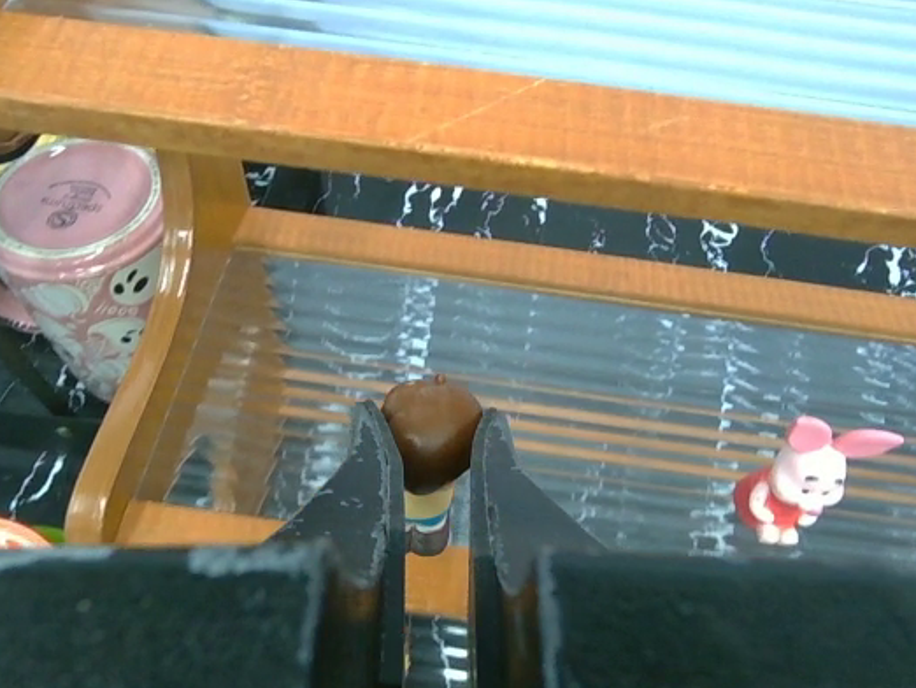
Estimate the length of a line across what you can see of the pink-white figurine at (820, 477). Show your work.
Physical size: about 2.3 cm
Endpoints: (786, 440), (841, 500)
Size in the image = sqrt((841 - 786)^2 + (500 - 440)^2) = 81 px
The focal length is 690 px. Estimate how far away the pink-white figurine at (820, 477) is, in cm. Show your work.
Depth = focal length * physical size / size in the image = 690 * 2.3 / 81 = 19.6 cm
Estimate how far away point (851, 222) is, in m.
0.112
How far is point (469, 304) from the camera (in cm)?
26.4
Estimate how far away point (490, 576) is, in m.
0.066
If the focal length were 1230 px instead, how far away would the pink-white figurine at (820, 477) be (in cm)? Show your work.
Depth = focal length * physical size / size in the image = 1230 * 2.3 / 81 = 34.9 cm
